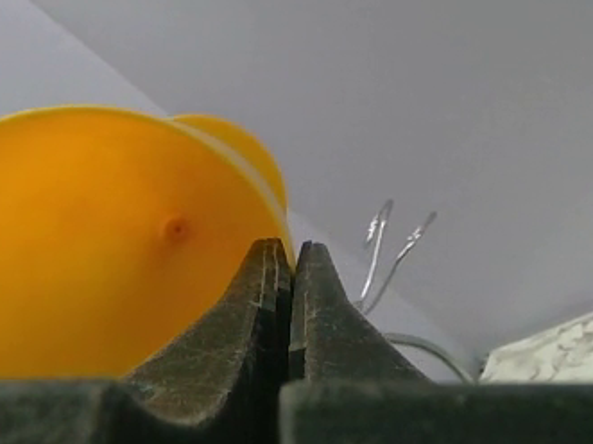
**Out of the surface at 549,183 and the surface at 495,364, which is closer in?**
the surface at 549,183

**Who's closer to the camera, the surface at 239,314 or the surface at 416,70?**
the surface at 239,314

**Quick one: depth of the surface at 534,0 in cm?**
approx. 62.7 centimetres

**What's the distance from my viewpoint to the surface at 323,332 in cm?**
approx. 9.5 centimetres

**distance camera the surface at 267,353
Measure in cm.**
approx. 8.9 centimetres

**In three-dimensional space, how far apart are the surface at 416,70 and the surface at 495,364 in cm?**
approx. 47.4 centimetres

